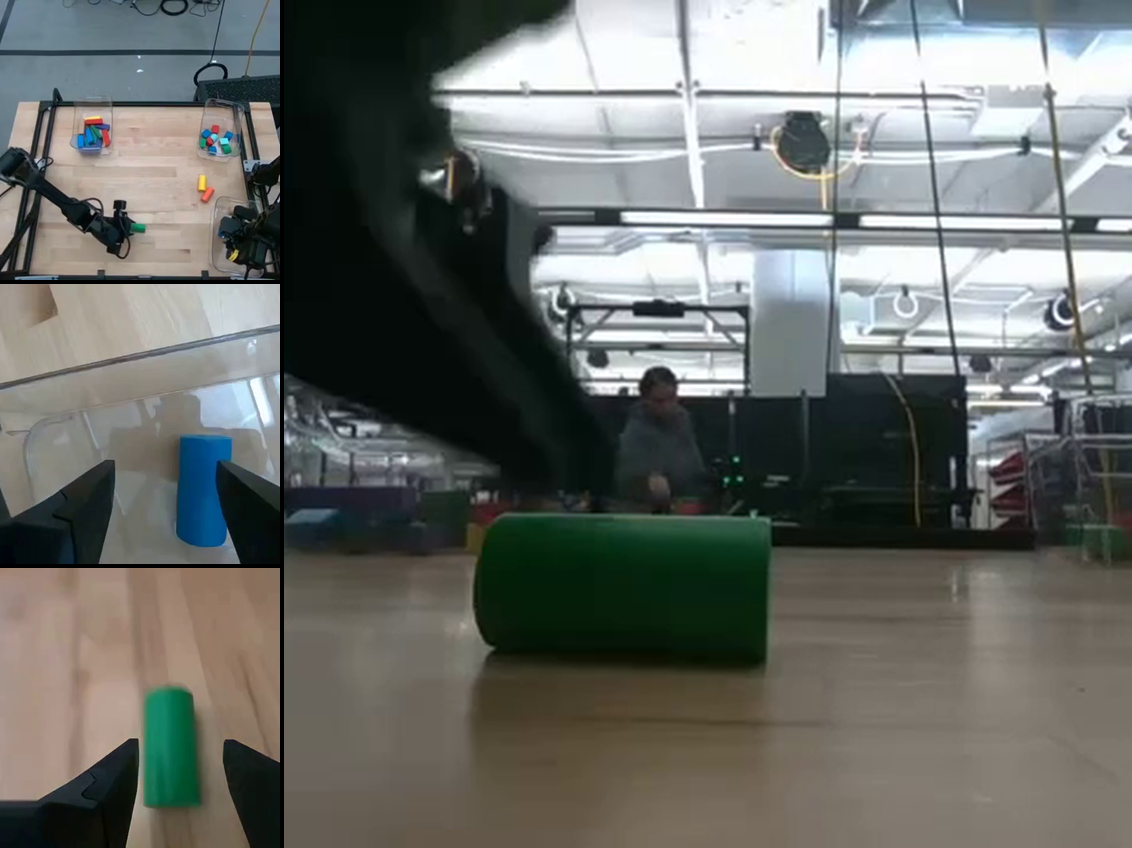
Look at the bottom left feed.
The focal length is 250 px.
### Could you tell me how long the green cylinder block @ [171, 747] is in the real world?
Approx. 6.4 centimetres.

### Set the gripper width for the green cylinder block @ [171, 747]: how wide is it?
Approx. 2.9 centimetres.

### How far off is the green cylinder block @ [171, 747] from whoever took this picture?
Approx. 13.2 centimetres.

